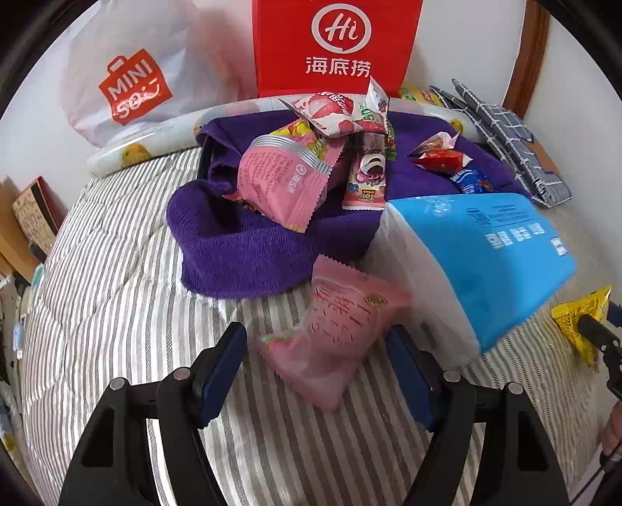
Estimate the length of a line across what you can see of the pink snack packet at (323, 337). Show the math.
True size ≈ 6.8 cm
Edge pixels: (290, 385), (367, 274)
Apparent size = sqrt((367 - 290)^2 + (385 - 274)^2) = 135 px
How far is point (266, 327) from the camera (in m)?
0.129
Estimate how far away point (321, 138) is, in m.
0.132
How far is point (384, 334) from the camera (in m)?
0.120
